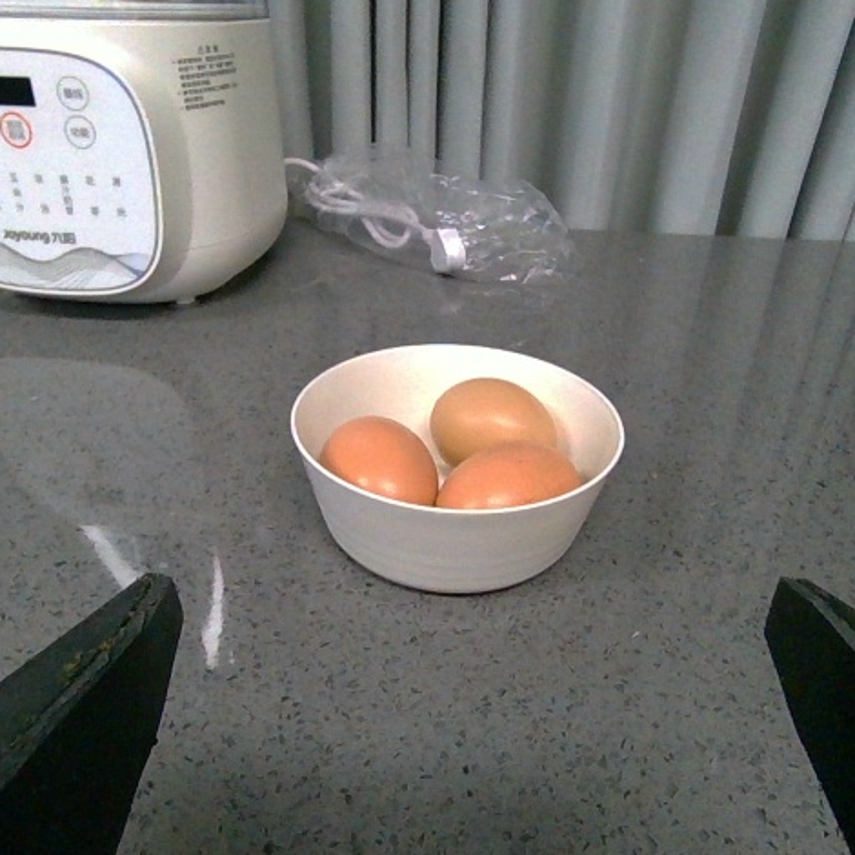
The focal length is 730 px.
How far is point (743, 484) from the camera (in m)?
0.310
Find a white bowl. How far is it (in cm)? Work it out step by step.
Location: (426, 548)
Opposite edges: (306, 468), (612, 468)
Size in pixels = 612 - 306 = 306 px
True size: about 10.5 cm
Distance = focal length * true size / size in pixels = 730 * 10.5 / 306 = 25.0 cm
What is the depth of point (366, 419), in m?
0.271
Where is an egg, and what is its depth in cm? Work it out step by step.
Location: (377, 453)
Opposite edges: (331, 433), (437, 480)
Size in pixels = sqrt((437 - 331)^2 + (480 - 433)^2) = 116 px
True size: about 4.3 cm
Distance = focal length * true size / size in pixels = 730 * 4.3 / 116 = 27.1 cm
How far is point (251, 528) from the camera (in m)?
0.280
